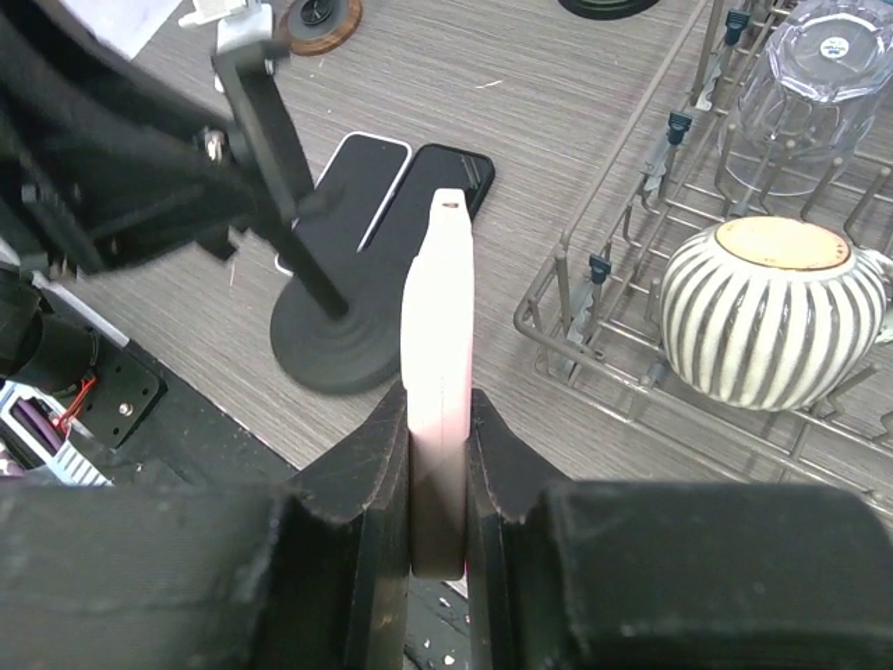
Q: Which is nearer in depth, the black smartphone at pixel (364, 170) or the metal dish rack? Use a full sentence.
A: Of the two, the black smartphone at pixel (364, 170) and the metal dish rack, the one nearest the camera is the metal dish rack.
